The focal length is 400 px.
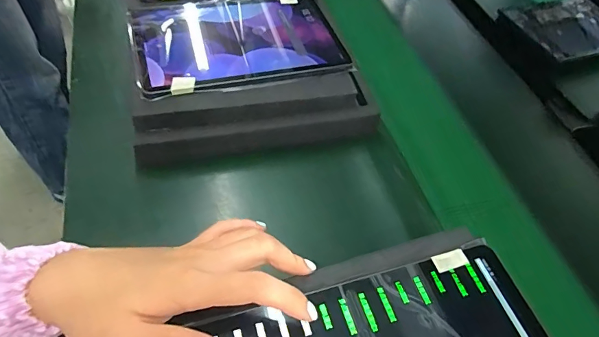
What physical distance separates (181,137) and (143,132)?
40 mm

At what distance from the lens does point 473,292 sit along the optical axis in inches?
10.13

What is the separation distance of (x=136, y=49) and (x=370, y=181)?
32.8 cm

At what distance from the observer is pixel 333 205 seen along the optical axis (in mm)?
531

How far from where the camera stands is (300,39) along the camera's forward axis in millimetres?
528

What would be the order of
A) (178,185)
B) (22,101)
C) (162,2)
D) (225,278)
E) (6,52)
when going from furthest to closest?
(22,101)
(6,52)
(162,2)
(178,185)
(225,278)

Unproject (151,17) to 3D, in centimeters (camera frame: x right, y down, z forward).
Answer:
(-18.9, -19.4, 53.5)

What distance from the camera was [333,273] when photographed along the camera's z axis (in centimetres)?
27.0

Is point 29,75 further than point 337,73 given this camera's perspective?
Yes

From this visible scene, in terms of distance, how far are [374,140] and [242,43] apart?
0.211 meters

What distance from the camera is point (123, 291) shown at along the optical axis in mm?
216

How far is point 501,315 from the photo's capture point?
248 millimetres

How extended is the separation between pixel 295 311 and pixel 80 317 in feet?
0.365

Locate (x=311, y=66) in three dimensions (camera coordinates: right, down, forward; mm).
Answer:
(16, -127, 504)

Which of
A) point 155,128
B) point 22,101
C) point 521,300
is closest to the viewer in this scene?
point 521,300

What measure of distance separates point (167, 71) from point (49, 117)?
2.217 ft

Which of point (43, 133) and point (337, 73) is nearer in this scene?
point (337, 73)

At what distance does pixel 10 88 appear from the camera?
0.919 m

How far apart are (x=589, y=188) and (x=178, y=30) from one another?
62.1 centimetres

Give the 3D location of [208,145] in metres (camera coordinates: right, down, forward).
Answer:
(-0.106, -0.026, 0.478)

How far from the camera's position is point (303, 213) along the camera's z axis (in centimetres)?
53.5

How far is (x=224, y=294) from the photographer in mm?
212

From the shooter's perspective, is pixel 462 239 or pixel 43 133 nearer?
pixel 462 239
